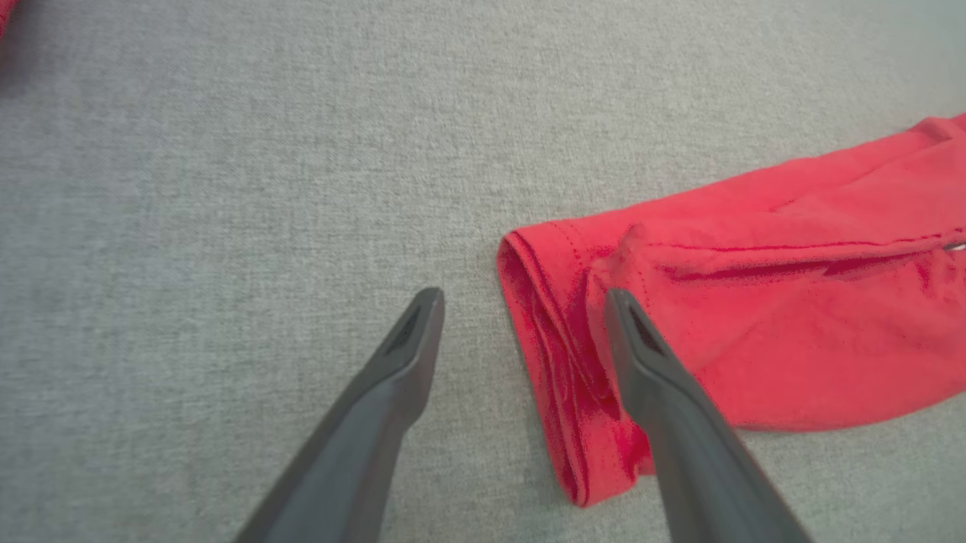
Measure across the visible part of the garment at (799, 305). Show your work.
Physical size ≈ 11.1 cm
Endpoints: (761, 170), (835, 428)
Apparent size = sqrt((835 - 761)^2 + (428 - 170)^2) = 268 px
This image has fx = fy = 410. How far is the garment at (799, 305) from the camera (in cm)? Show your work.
Depth = focal length * physical size / apparent size = 410 * 11.1 / 268 = 17.0 cm
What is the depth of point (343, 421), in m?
0.067
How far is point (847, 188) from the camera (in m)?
0.184
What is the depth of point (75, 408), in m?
0.099
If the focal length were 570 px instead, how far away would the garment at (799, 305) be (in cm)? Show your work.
Depth = focal length * physical size / apparent size = 570 * 11.1 / 268 = 23.6 cm
